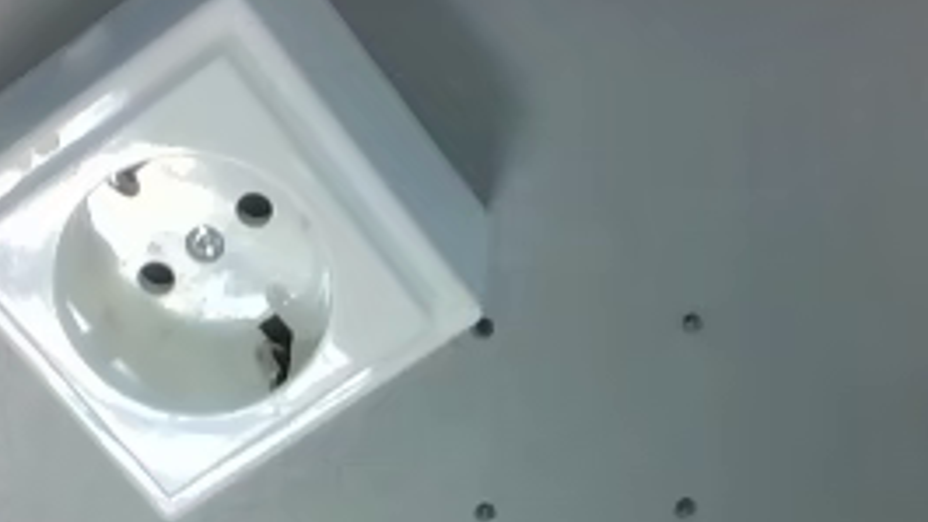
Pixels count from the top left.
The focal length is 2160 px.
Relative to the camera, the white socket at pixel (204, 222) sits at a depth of 32cm.
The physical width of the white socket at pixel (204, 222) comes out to 7cm.
